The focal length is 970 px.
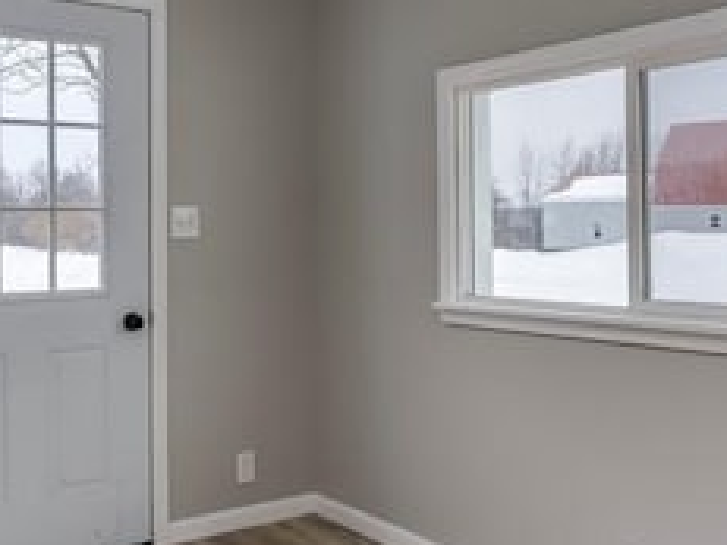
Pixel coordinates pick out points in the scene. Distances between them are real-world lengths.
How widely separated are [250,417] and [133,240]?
2.93ft

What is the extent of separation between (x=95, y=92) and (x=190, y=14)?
1.69 ft

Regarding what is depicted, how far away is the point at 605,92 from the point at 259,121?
161 centimetres

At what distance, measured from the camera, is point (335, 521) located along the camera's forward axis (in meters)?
4.08

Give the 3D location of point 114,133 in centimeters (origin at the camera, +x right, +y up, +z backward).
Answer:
(-93, 53, -363)

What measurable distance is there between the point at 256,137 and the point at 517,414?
1.61m

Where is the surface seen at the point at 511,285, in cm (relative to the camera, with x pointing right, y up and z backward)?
(50, -4, -331)

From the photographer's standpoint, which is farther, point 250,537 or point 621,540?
point 250,537

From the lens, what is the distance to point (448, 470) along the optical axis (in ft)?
11.5

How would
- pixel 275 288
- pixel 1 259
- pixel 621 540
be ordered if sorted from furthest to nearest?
1. pixel 275 288
2. pixel 1 259
3. pixel 621 540

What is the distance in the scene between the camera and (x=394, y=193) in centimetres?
371

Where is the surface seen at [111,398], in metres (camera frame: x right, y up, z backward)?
(-0.94, -0.46, -3.67)

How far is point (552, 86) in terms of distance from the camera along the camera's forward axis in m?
3.10

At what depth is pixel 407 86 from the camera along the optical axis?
3.62 metres

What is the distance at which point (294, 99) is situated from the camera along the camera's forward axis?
13.5 feet

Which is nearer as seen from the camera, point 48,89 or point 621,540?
point 621,540

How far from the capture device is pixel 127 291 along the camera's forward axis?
369cm

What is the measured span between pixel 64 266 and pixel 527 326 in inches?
65.9

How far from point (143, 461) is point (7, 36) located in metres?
1.65

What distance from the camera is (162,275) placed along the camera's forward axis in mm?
3762

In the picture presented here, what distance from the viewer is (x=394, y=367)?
376 cm

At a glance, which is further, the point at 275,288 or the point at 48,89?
the point at 275,288

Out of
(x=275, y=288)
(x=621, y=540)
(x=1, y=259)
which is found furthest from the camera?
(x=275, y=288)
